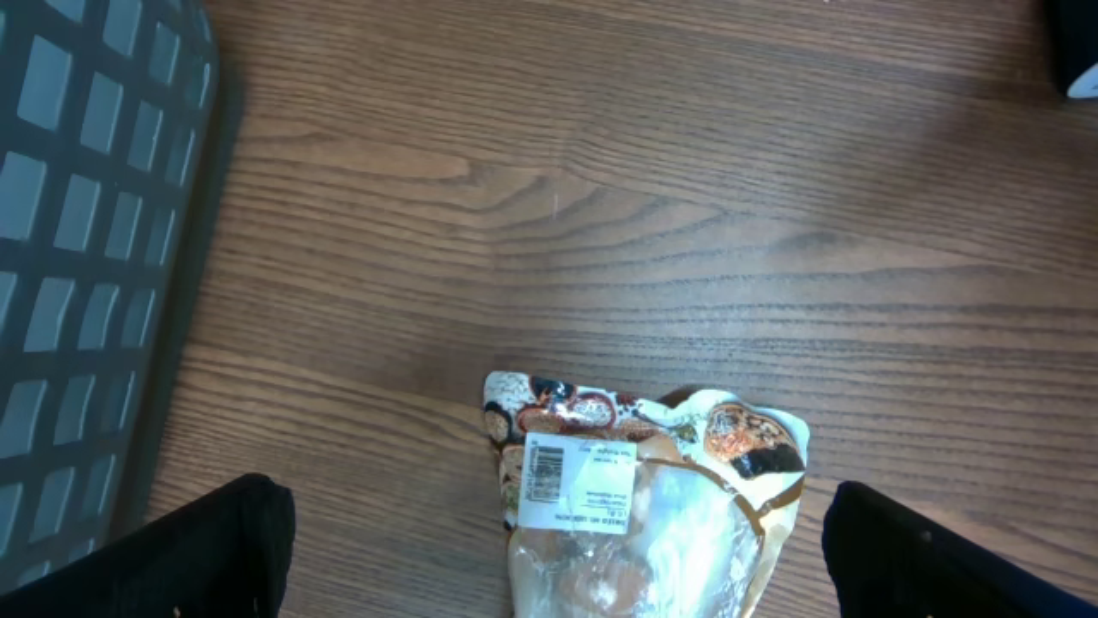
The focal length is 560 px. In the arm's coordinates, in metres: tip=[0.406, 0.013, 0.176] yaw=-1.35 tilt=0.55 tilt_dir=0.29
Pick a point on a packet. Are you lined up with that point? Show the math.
Packet: pixel (649, 488)
Spot straight below the gripper: (564, 419)
Offset right in the image ~ 0.038 m
Offset up in the image ~ -0.029 m
Image right, in the arm's axes = (cos(yaw), sin(yaw)) = (cos(-1.35), sin(-1.35)) = (0.219, -0.976)
Image up, in the arm's axes = (-sin(yaw), cos(yaw)) = (0.976, 0.219)
Move = offset right * image right + offset up * image up = 0.038 * (0.219, -0.976) + (-0.029) * (0.976, 0.219) = (-0.020, -0.043) m
Target = tip + move = (0.406, 0.013) + (-0.020, -0.043) = (0.386, -0.030) m
Length of the move = sqrt((-0.020)**2 + (-0.043)**2) = 0.047 m
Lined up (within 0.02 m)? 0.047 >= 0.02, so no
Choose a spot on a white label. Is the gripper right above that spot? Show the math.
White label: pixel (577, 471)
Spot straight below the gripper: (564, 419)
Offset right in the image ~ 0.005 m
Offset up in the image ~ -0.022 m
Image right, in the arm's axes = (cos(yaw), sin(yaw)) = (cos(-1.35), sin(-1.35)) = (0.219, -0.976)
Image up, in the arm's axes = (-sin(yaw), cos(yaw)) = (0.976, 0.219)
Move = offset right * image right + offset up * image up = 0.005 * (0.219, -0.976) + (-0.022) * (0.976, 0.219) = (-0.020, -0.010) m
Target = tip + move = (0.406, 0.013) + (-0.020, -0.010) = (0.386, 0.003) m
Length of the move = sqrt((-0.020)**2 + (-0.010)**2) = 0.022 m
Lined up (within 0.02 m)? 0.022 >= 0.02, so no
